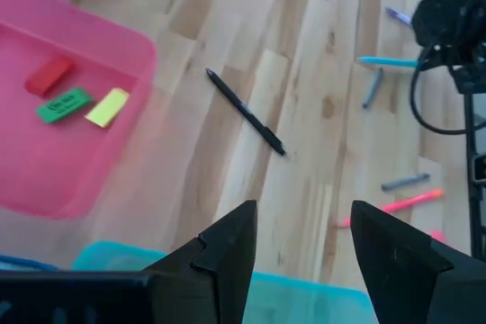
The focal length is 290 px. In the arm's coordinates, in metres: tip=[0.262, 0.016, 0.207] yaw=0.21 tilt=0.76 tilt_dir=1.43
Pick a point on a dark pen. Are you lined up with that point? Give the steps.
Dark pen: pixel (261, 129)
Going straight down, the gripper lands at: (228, 253)
Error right in the picture ≈ 0.031 m
Error up in the picture ≈ 0.148 m
Picture right, in the arm's axes = (cos(yaw), sin(yaw)) = (cos(0.21), sin(0.21)) = (0.978, 0.208)
Picture up, in the arm's axes = (-sin(yaw), cos(yaw)) = (-0.208, 0.978)
Move = error right × picture right + error up × picture up = 0.031 × (0.978, 0.208) + 0.148 × (-0.208, 0.978) = (0.000, 0.151) m
Goal = tip + move = (0.262, 0.016) + (0.000, 0.151) = (0.262, 0.167) m
Distance to move = √(0.000² + 0.151²) = 0.151 m
Lined up (within 0.02 m)? 0.151 ≥ 0.02, so no
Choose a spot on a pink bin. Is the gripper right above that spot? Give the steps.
Pink bin: pixel (53, 160)
Going straight down, the gripper lands at: (228, 253)
Error right in the picture ≈ -0.177 m
Error up in the picture ≈ 0.085 m
Picture right, in the arm's axes = (cos(yaw), sin(yaw)) = (cos(0.21), sin(0.21)) = (0.978, 0.208)
Picture up, in the arm's axes = (-sin(yaw), cos(yaw)) = (-0.208, 0.978)
Move = error right × picture right + error up × picture up = -0.177 × (0.978, 0.208) + 0.085 × (-0.208, 0.978) = (-0.191, 0.046) m
Goal = tip + move = (0.262, 0.016) + (-0.191, 0.046) = (0.071, 0.062) m
Distance to move = √((-0.191)² + 0.046²) = 0.196 m
Lined up (within 0.02 m)? 0.196 ≥ 0.02, so no
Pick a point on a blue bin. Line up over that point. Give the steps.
Blue bin: pixel (287, 301)
Going straight down, the gripper lands at: (228, 253)
Error right in the picture ≈ 0.067 m
Error up in the picture ≈ -0.049 m
Picture right, in the arm's axes = (cos(yaw), sin(yaw)) = (cos(0.21), sin(0.21)) = (0.978, 0.208)
Picture up, in the arm's axes = (-sin(yaw), cos(yaw)) = (-0.208, 0.978)
Move = error right × picture right + error up × picture up = 0.067 × (0.978, 0.208) + (-0.049) × (-0.208, 0.978) = (0.076, -0.034) m
Goal = tip + move = (0.262, 0.016) + (0.076, -0.034) = (0.338, -0.018) m
Distance to move = √(0.076² + (-0.034)²) = 0.083 m
Lined up to begin with (within 0.02 m)? 0.083 ≥ 0.02, so no
